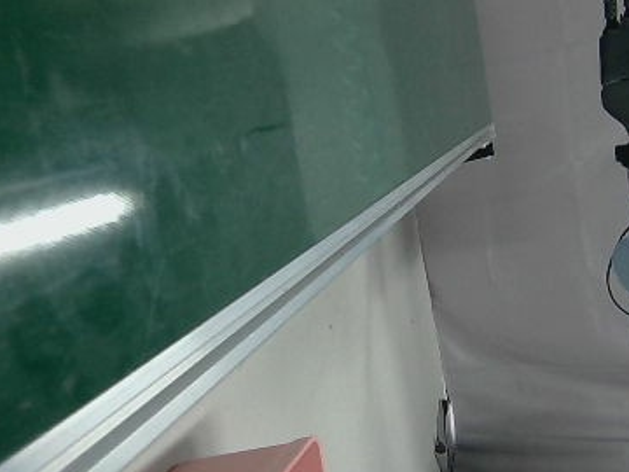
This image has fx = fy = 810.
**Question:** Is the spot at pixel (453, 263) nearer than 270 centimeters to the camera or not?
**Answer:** Yep.

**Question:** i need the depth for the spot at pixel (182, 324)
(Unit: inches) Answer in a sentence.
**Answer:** The distance from the camera to the spot at pixel (182, 324) is 8.8 inches.

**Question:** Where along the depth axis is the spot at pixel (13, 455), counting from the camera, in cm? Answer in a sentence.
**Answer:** The z-distance from the camera to the spot at pixel (13, 455) is 15.9 centimeters.

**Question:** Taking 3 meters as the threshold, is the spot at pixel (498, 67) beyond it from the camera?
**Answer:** Nope.

